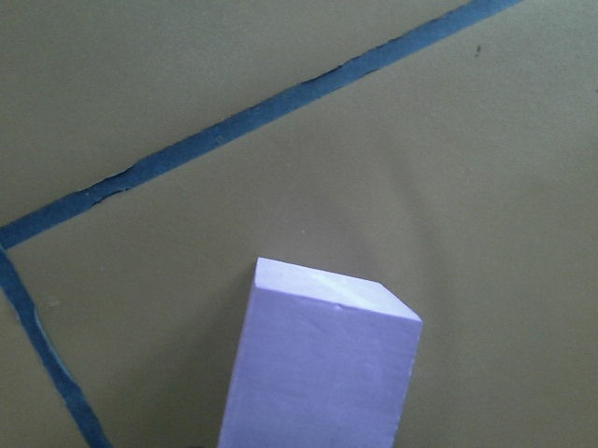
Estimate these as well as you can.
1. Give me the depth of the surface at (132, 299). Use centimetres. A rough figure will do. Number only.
20
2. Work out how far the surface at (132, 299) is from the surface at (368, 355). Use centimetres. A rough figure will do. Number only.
11
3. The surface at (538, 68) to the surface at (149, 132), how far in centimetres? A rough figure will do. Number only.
19
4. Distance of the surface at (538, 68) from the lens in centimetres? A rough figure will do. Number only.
21
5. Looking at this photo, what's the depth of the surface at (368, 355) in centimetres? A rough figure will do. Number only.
15
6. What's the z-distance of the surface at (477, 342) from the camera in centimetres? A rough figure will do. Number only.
22
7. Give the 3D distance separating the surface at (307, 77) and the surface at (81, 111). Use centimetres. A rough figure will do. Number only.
10
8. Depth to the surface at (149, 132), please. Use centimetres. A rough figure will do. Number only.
20
